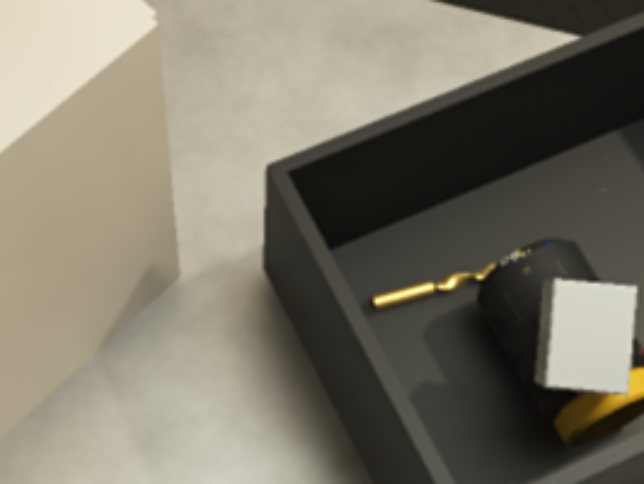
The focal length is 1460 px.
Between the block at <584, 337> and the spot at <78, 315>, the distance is 9.8 inches.
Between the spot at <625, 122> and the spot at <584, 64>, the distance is 4.3 inches.
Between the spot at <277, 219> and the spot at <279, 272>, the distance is 2.1 inches.
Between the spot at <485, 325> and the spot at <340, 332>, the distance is 5.2 inches.
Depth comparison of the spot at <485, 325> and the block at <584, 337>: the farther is the spot at <485, 325>.
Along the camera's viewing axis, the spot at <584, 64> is 30.0 inches out.
